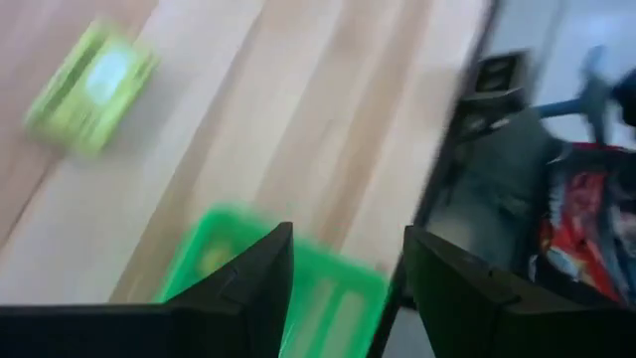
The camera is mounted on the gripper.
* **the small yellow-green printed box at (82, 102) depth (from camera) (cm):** 16.7
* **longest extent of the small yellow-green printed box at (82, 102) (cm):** 7.0
